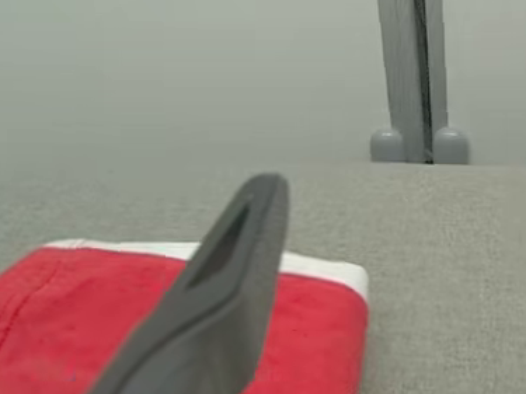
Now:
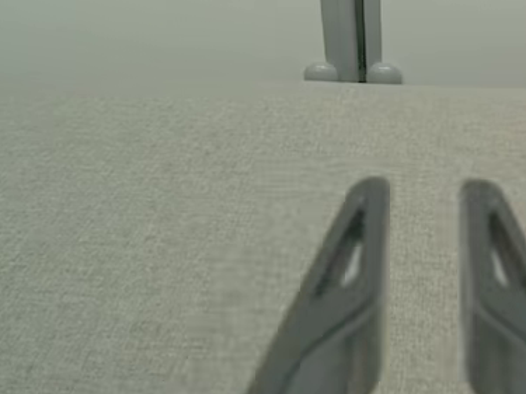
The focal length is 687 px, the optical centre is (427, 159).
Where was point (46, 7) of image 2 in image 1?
[120, 84]
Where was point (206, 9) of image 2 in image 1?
[273, 81]
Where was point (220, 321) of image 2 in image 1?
out of view
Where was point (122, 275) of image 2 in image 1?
out of view
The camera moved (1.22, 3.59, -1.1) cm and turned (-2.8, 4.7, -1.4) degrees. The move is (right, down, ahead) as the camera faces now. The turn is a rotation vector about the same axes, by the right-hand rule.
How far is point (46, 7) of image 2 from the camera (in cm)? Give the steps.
In image 1: (120, 84)
Lens distortion: small
With the camera's turn undone = (120, 84) rotated by (2.8, -4.7, 1.4) degrees = (50, 37)
Parallax in y = 37 - 7 = 30 px
Pixels from centre = 37 - 159 = -122 px
Depth = (focal length * move down - pixels from centre * move ahead) / parallax = (687 * 3.59 - (-122) * (-1.1)) / 30 = (2466.33 - 134.2) / 30 = 2332.13 / 30 = 77.7 cm
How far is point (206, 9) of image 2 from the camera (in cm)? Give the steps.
In image 1: (273, 81)
Lens distortion: small
With the camera's turn undone = (273, 81) rotated by (2.8, -4.7, 1.4) degrees = (214, 40)
Parallax in y = 40 - 9 = 31 px
Pixels from centre = 40 - 159 = -119 px
Depth = (focal length * move down - pixels from centre * move ahead) / parallax = (687 * 3.59 - (-119) * (-1.1)) / 31 = (2466.33 - 130.9) / 31 = 2335.43 / 31 = 75.3 cm
